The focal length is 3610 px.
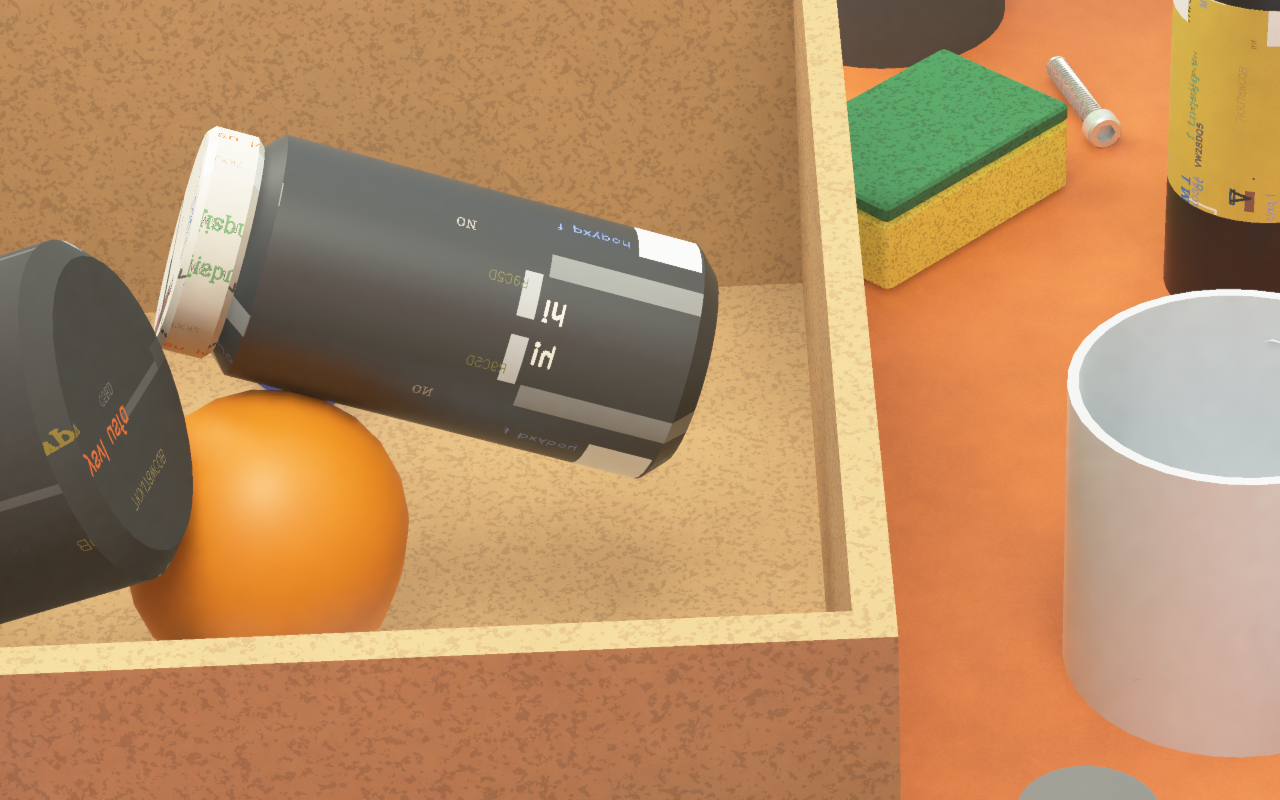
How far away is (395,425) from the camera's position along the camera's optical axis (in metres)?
1.123

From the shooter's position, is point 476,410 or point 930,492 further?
point 930,492

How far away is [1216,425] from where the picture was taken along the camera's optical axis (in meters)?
1.024

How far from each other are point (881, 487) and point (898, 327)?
14.08 inches

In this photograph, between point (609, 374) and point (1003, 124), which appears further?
point (1003, 124)

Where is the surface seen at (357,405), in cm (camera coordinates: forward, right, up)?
(95.2, -7.5, -0.1)

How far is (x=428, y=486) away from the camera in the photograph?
1.096 meters

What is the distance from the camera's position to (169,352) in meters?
1.163

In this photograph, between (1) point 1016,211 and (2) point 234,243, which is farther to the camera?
(1) point 1016,211

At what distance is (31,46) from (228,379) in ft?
0.399

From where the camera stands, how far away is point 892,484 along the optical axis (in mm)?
1090

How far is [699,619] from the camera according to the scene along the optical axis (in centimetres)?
76.9

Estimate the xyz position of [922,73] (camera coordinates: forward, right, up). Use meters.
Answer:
(1.224, 0.096, 0.111)

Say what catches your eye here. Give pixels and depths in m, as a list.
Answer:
- jar (438, 302): 0.930 m
- sponge (947, 160): 1.177 m

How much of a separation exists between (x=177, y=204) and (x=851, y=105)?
0.748ft

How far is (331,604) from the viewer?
92.9 centimetres

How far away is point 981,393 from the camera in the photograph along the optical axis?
1126mm

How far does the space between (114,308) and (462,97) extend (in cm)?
25.6
